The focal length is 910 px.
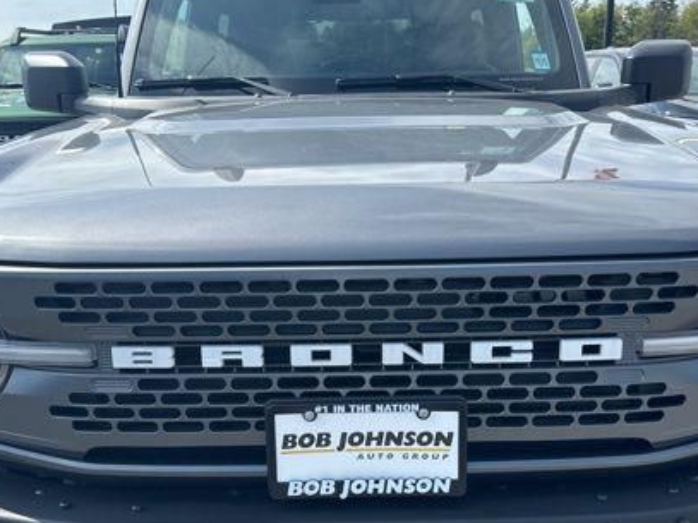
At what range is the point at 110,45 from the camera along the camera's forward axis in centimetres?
1016

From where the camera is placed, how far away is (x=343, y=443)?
1.79 metres

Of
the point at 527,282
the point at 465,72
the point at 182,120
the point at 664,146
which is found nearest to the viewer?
the point at 527,282

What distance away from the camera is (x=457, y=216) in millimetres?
1790

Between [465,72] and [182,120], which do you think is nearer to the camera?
[182,120]

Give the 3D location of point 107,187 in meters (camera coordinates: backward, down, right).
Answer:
(-2.00, -0.16, -0.53)

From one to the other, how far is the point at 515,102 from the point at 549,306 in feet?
4.72

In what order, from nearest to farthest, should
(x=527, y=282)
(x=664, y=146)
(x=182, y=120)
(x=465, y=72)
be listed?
(x=527, y=282)
(x=664, y=146)
(x=182, y=120)
(x=465, y=72)

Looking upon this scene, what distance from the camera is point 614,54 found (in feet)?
33.7

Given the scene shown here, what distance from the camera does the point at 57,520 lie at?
1811 mm

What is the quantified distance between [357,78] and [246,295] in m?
1.71

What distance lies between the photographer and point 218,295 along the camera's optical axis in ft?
5.66

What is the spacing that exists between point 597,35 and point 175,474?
4382 cm

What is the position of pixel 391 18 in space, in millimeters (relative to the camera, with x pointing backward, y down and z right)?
(-3384, -899, 159)

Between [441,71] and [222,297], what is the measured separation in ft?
6.04

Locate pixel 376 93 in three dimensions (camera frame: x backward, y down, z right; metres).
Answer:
(-3.18, -0.58, 0.10)

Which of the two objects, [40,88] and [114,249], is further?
[40,88]

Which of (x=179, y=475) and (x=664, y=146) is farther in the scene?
(x=664, y=146)

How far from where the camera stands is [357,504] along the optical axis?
72.3 inches

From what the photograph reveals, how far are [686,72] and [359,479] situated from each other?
92.3 inches

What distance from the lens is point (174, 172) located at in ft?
6.86

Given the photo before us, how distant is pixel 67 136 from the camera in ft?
8.97

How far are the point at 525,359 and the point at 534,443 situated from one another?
20 centimetres
